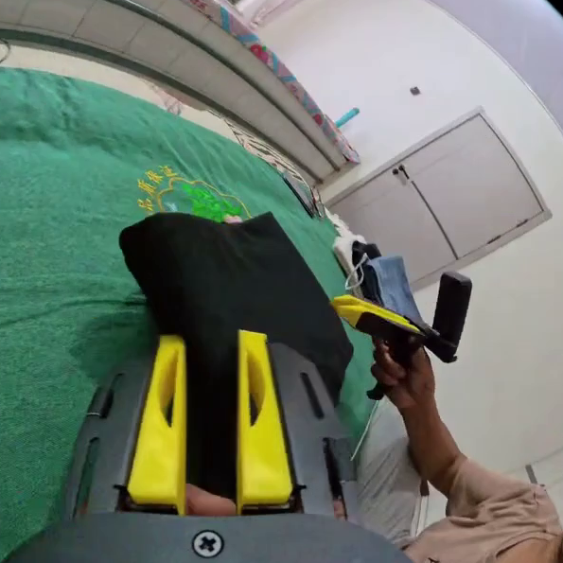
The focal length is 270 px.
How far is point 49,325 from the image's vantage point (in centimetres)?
14.1

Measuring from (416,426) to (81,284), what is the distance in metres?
0.520

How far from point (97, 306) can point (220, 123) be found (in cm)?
82.7

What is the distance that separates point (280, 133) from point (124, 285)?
198.0 centimetres

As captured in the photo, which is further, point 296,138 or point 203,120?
point 296,138

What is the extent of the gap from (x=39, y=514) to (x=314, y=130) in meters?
2.373

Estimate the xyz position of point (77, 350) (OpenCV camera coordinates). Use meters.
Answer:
(-0.147, 0.045, 0.150)

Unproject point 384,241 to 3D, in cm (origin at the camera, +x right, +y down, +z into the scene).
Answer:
(100.5, -40.8, 257.2)

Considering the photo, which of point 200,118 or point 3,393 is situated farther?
point 200,118

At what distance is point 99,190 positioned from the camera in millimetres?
259

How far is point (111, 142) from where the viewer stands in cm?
32.2

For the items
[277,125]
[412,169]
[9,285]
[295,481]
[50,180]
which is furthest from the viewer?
[412,169]

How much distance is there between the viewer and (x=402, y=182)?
2.467 metres

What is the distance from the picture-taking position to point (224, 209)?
0.472 metres

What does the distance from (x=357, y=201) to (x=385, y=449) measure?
2524mm

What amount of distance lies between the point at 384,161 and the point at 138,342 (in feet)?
9.468

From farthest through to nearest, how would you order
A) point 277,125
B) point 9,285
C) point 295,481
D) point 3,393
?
point 277,125 > point 9,285 > point 3,393 > point 295,481

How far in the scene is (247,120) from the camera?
159.3cm

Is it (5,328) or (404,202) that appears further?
(404,202)

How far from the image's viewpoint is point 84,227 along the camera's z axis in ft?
0.699

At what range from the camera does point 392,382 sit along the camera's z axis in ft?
1.165

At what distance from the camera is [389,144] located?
8.156 feet

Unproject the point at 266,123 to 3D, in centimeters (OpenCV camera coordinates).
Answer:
(-5.2, -107.8, 169.8)
